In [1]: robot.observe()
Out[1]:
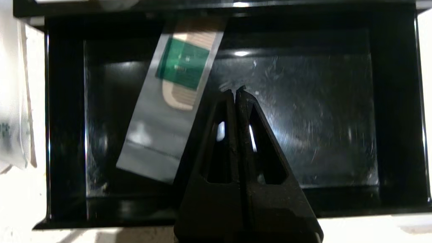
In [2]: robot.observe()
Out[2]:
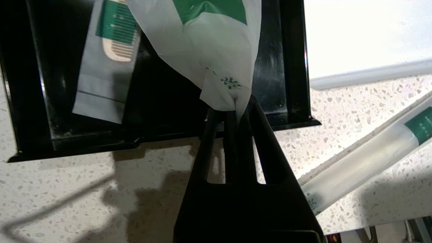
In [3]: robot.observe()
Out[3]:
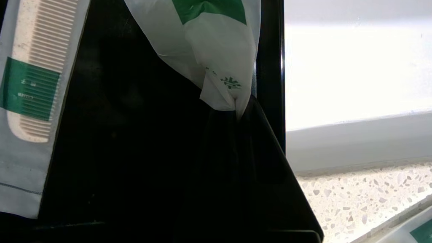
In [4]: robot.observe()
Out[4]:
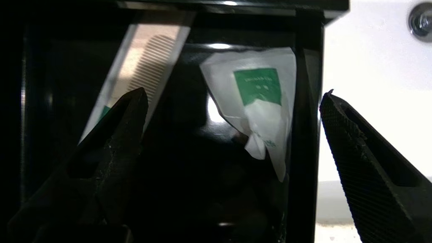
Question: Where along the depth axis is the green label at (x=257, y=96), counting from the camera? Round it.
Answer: Approximately 18 cm.

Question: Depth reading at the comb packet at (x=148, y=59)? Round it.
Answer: Approximately 19 cm.

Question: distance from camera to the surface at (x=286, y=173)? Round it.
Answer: Approximately 20 cm.

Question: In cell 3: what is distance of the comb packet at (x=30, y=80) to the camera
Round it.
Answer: Approximately 15 cm.

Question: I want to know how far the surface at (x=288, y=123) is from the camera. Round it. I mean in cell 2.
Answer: Approximately 21 cm.

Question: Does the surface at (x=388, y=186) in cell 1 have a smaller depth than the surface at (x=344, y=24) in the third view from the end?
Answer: Yes.

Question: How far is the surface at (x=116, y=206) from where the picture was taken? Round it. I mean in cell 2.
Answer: Approximately 23 cm.

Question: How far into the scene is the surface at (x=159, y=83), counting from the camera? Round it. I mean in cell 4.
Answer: Approximately 19 cm.

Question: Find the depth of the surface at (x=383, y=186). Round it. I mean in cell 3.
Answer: Approximately 19 cm.

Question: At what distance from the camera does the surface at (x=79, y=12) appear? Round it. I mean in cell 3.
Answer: Approximately 14 cm.

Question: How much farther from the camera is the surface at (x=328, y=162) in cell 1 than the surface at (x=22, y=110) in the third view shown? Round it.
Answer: 4 cm.

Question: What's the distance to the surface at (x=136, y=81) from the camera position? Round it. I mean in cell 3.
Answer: Approximately 16 cm.

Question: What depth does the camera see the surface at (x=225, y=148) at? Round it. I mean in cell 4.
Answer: Approximately 20 cm.

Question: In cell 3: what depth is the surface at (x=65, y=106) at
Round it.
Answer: Approximately 15 cm.

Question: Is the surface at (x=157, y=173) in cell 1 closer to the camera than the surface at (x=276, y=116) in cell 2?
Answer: Yes.

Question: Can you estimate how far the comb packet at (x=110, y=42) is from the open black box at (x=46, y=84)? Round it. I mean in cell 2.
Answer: Approximately 6 cm.

